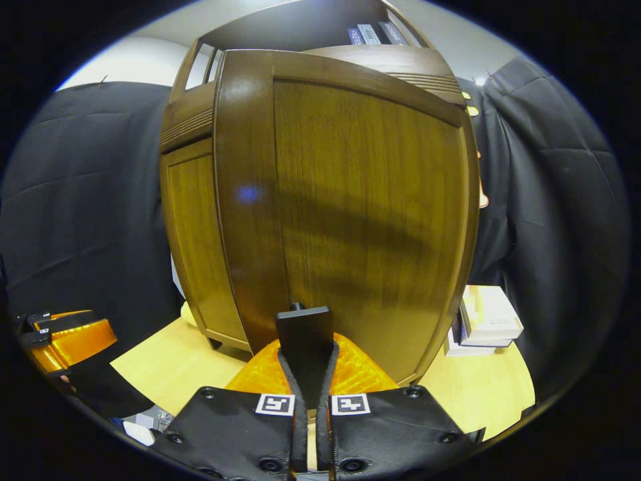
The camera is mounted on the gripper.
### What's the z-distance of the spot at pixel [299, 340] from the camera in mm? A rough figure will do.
Around 100 mm.

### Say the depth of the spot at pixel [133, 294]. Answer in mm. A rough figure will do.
The depth is 263 mm.

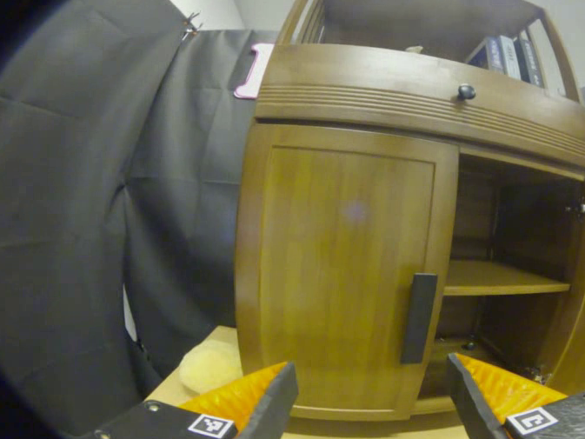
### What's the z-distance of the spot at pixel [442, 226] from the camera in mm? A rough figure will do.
Around 333 mm.

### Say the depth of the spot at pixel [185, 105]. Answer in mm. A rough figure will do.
The depth is 964 mm.

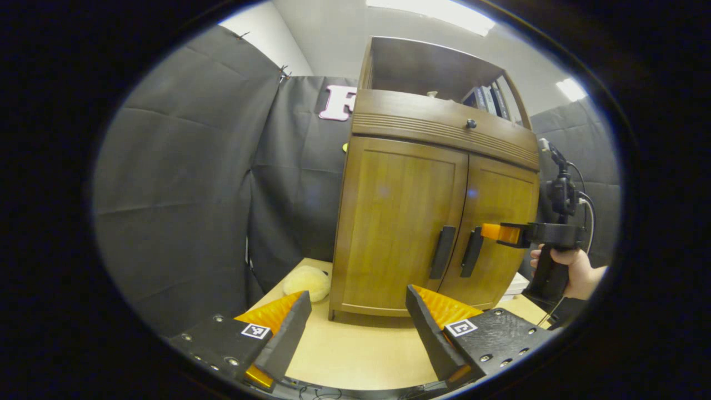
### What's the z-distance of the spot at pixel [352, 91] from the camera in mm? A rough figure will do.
Around 1012 mm.

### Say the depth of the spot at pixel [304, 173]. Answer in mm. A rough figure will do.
The depth is 989 mm.

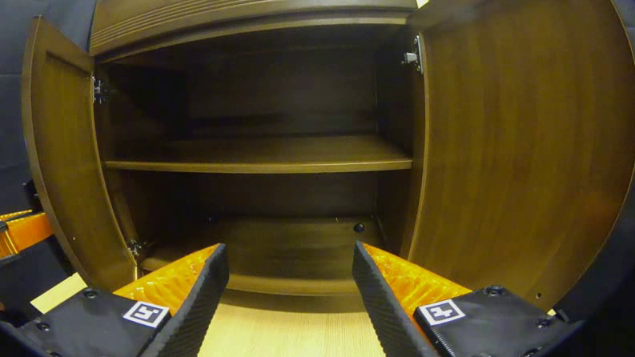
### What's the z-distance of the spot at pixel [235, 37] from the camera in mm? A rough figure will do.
Around 317 mm.

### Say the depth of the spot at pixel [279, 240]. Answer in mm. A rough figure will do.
The depth is 651 mm.

